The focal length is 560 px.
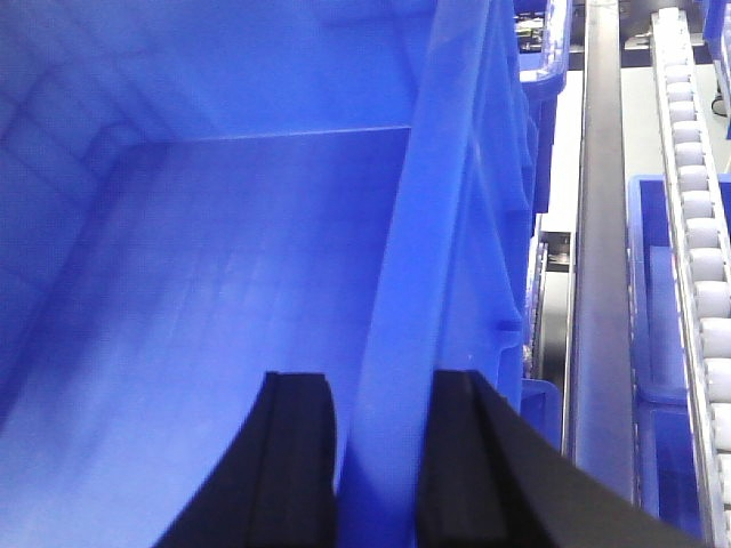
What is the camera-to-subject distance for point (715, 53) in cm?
62.2

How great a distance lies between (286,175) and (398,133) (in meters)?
0.076

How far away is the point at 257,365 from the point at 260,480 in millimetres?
213

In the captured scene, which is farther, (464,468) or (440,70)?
(440,70)

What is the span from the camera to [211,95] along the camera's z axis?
0.365 m

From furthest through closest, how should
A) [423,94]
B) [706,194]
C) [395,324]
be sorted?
[706,194], [423,94], [395,324]

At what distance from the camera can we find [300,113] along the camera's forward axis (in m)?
0.362

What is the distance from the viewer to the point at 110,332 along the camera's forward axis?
0.343 meters

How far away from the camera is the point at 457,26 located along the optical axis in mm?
184

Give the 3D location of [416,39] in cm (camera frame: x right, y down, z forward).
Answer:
(2.5, -11.0, 29.0)

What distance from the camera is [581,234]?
1.486 ft

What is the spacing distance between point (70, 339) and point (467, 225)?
0.955ft

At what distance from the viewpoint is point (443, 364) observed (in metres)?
0.129

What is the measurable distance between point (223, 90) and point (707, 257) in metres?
0.389

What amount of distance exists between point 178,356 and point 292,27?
0.607 feet

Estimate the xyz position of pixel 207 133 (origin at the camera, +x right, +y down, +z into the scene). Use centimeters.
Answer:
(-11.2, -8.7, 40.1)

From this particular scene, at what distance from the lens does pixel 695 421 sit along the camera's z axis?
37.3 cm

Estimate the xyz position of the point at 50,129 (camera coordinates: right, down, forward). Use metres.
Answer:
(-0.208, -0.084, 0.376)

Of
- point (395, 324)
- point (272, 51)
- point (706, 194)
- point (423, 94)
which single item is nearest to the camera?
point (395, 324)

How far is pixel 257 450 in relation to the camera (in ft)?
0.284

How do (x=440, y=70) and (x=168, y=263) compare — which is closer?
(x=440, y=70)

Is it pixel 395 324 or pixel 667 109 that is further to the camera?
pixel 667 109

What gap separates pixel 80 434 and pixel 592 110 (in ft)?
1.695
